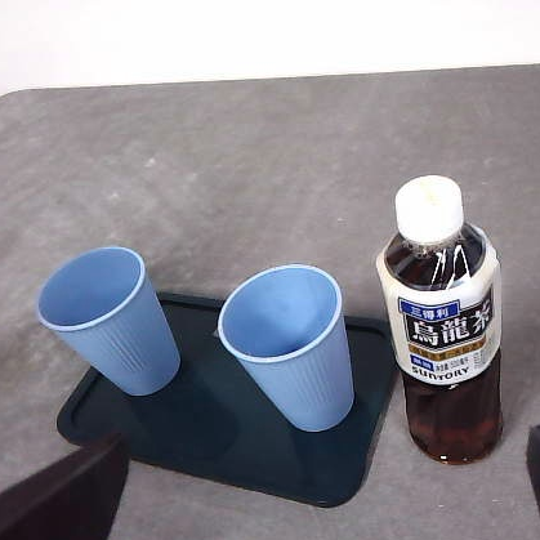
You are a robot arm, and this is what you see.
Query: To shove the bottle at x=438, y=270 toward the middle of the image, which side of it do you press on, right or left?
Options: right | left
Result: right
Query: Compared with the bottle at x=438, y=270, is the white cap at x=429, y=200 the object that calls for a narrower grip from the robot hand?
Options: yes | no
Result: yes
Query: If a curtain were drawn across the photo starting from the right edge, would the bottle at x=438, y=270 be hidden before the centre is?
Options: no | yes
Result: yes
